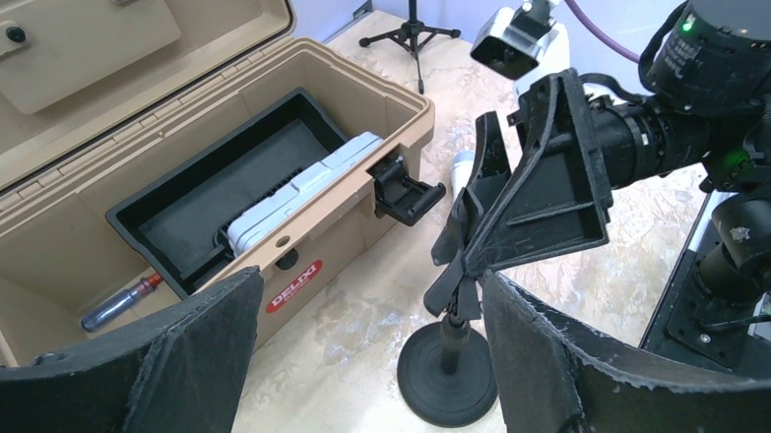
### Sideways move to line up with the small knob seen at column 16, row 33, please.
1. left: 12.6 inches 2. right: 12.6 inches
1

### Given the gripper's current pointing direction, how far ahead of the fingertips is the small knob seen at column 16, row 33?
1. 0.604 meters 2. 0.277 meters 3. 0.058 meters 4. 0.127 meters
2

